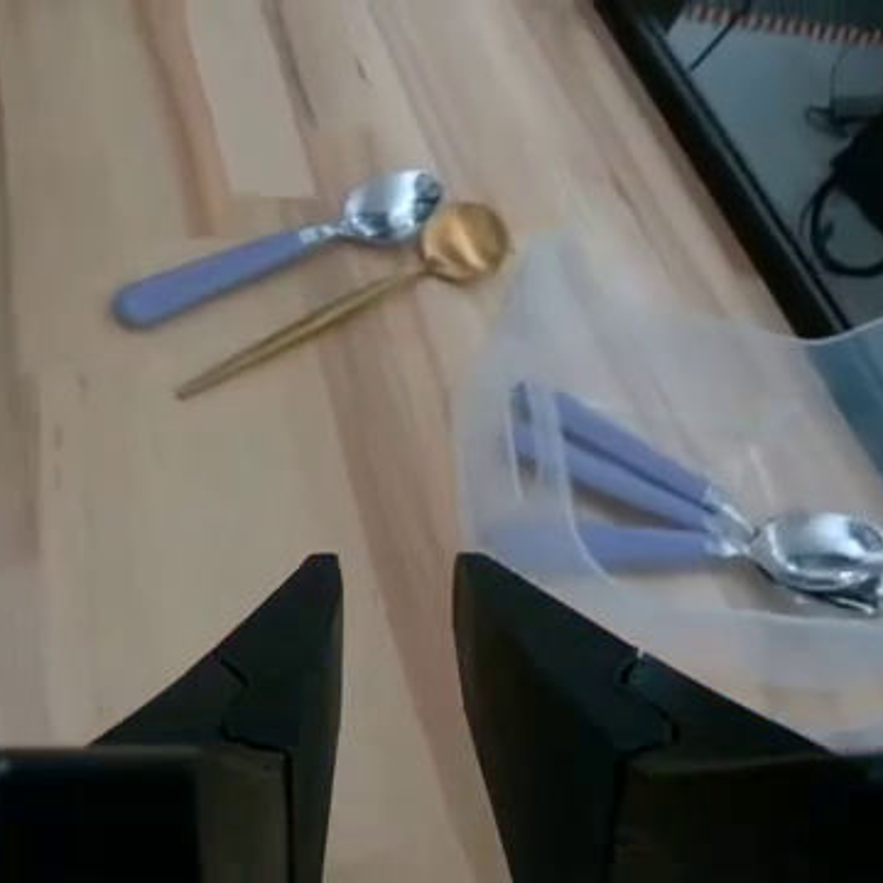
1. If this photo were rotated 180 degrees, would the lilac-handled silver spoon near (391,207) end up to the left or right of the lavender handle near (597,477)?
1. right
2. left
1
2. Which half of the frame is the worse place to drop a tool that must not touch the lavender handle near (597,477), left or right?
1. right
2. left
1
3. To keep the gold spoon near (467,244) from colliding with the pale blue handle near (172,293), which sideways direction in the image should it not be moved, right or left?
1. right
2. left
2
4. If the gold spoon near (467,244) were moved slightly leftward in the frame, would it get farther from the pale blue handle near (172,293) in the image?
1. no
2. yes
1
